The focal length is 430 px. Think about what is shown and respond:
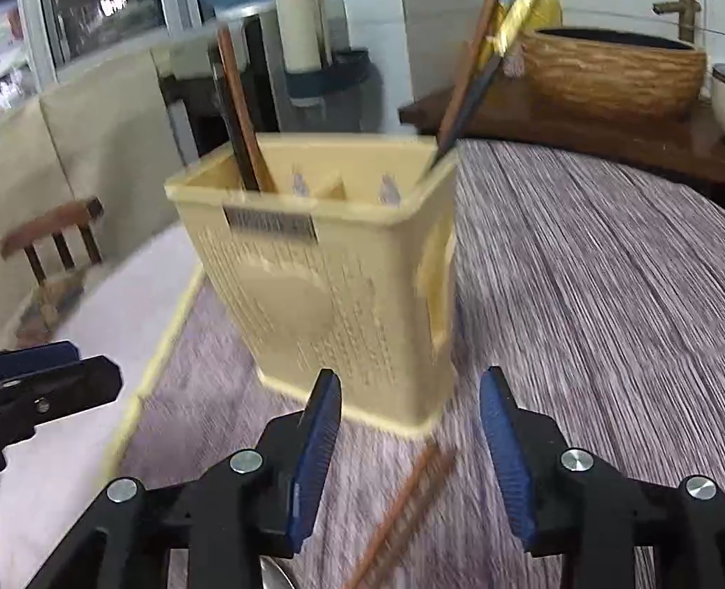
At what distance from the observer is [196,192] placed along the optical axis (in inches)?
7.73

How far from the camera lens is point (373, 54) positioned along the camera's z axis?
0.84 metres

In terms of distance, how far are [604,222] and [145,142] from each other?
97.7cm

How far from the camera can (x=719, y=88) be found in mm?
447

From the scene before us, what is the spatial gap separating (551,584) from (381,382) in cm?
14.1

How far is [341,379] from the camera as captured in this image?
0.796 feet

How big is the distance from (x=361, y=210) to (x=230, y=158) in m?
0.13

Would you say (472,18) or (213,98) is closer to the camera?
(213,98)

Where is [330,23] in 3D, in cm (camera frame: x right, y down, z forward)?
(-8.5, -59.0, 81.0)

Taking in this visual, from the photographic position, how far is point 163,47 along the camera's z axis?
83.1cm

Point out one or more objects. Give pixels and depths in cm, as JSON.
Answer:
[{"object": "bench", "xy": [654, 349], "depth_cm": 25.4}, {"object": "holder", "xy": [333, 279], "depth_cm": 18.4}]

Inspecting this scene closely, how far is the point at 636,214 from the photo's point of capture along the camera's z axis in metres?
0.38

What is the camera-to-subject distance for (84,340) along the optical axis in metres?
0.38

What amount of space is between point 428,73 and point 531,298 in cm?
73.6

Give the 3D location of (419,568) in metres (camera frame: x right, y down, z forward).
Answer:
(0.025, 0.139, 0.185)

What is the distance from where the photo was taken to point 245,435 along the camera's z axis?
26.8 centimetres

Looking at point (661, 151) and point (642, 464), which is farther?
point (661, 151)

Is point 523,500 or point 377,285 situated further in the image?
point 377,285
